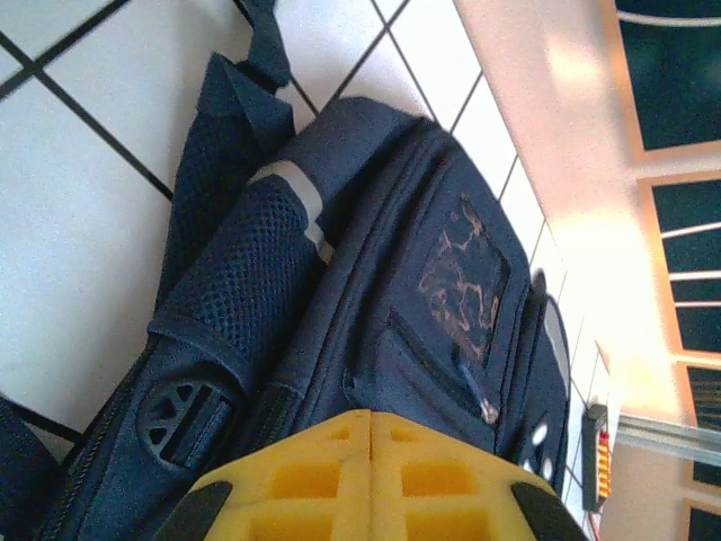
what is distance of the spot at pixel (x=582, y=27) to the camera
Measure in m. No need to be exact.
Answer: 0.35m
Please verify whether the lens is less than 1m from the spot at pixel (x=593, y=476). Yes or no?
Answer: yes
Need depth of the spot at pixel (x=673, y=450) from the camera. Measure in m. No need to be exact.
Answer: 0.77m
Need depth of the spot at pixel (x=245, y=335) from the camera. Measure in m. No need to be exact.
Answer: 0.16m
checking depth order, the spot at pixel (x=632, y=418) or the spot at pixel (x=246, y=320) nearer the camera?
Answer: the spot at pixel (x=246, y=320)
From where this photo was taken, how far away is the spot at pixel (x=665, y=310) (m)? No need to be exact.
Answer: 0.56m
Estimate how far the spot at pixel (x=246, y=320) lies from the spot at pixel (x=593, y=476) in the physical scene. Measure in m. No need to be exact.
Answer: 0.67m
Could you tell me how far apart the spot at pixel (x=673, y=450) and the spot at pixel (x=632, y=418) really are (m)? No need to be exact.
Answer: 0.07m
